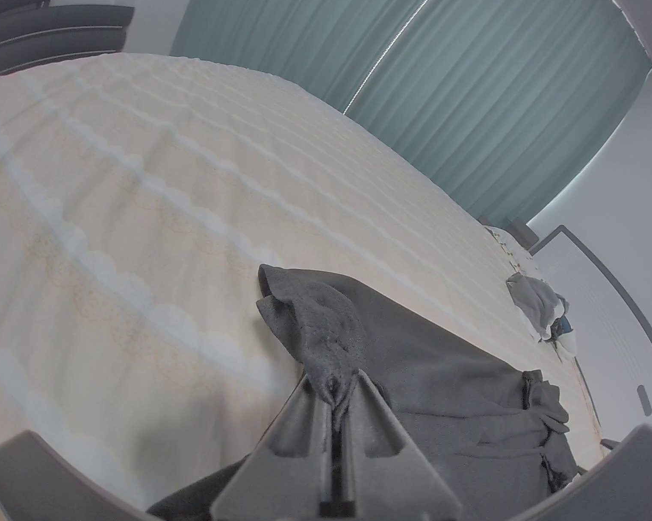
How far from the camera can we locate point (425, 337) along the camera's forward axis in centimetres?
18.9

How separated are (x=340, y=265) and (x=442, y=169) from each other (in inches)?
63.72

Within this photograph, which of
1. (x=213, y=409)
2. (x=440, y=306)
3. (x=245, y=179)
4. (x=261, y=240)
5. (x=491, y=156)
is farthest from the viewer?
(x=491, y=156)

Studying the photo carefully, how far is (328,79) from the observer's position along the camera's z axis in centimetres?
123.6

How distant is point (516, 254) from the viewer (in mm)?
1012

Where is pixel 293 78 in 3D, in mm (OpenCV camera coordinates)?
(-237, -1265, 1272)

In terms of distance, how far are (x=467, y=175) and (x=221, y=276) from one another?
70.91 inches

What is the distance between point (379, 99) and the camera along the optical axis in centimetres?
125.0

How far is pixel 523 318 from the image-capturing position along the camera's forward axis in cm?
47.6

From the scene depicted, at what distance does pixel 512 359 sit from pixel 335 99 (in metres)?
1.654

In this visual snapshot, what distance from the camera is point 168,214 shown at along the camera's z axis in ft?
0.449

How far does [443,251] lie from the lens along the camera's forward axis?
0.403 meters

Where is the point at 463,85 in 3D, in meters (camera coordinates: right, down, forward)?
(0.879, -1.139, 1.044)

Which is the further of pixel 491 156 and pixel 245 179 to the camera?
pixel 491 156

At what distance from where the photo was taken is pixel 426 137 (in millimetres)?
1325

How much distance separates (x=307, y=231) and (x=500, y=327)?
40.6cm

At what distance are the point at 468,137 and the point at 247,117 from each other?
1565 mm

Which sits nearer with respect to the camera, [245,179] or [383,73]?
[245,179]

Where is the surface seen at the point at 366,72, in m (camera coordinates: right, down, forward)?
(0.251, -1.223, 1.160)

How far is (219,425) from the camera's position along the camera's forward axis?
8.3 centimetres

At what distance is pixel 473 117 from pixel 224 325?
1776 millimetres

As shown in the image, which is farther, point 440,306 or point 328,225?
point 440,306

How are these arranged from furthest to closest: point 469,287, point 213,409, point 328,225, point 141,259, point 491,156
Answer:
point 491,156, point 469,287, point 328,225, point 141,259, point 213,409
